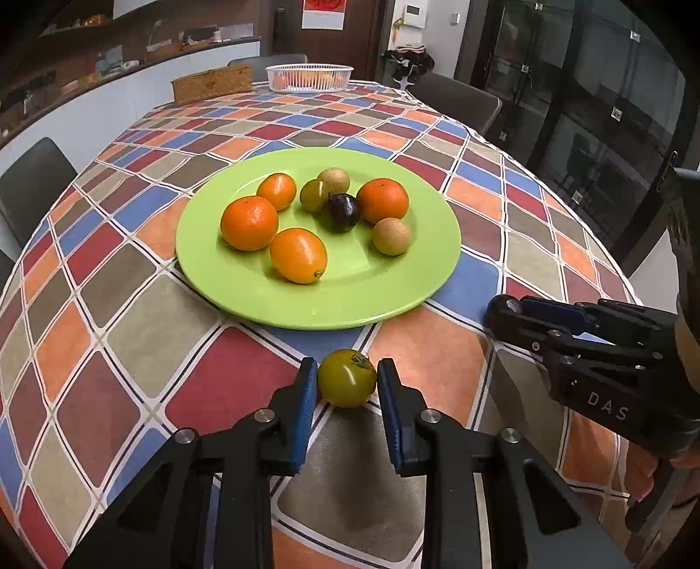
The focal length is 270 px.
* **the point at 357,290 / the green plate at 263,298 distance:** 53 millimeters
* **viewer distance to the yellow-green fruit at 347,383:** 110 millimeters
* **depth reading for the green plate at 263,298:** 140 millimeters
* **the point at 467,274 observed depth:** 190 millimeters
* **depth at the point at 136,321:** 138 millimeters
* **the point at 285,340 distance from lens:** 144 millimeters
* **true distance the yellow-green fruit at 347,383 to the point at 285,340:** 50 millimeters
* **the point at 442,287 distance to camera:** 179 millimeters
